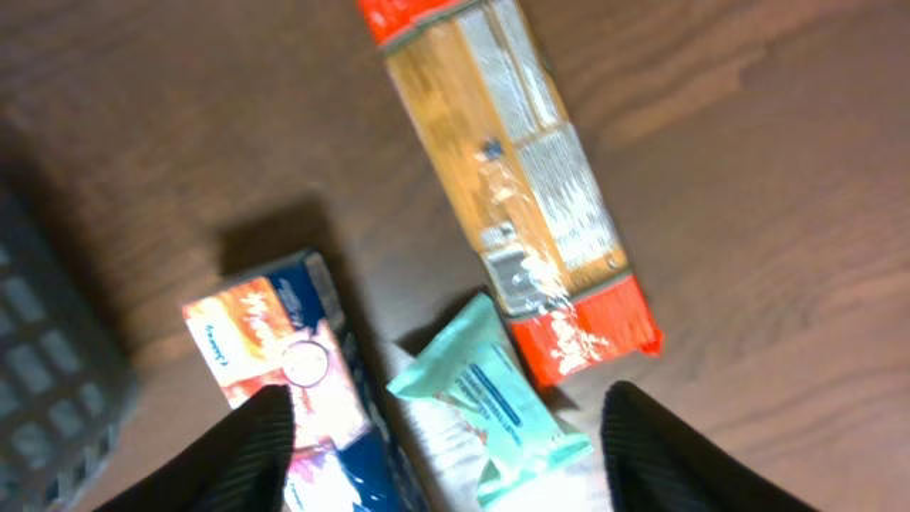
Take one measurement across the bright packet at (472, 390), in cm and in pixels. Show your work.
Physical size ≈ 11.3 cm
Endpoints: (435, 337), (533, 477)
Size in pixels = √((533 − 435)² + (477 − 337)²) = 171 px
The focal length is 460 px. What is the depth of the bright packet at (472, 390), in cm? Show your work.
Depth = focal length × physical size / size in pixels = 460 × 11.3 / 171 = 30.4 cm
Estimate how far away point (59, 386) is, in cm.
25.4
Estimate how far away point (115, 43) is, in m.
0.28
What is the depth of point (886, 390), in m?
0.34
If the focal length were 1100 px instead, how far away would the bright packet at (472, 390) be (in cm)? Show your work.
Depth = focal length × physical size / size in pixels = 1100 × 11.3 / 171 = 72.7 cm
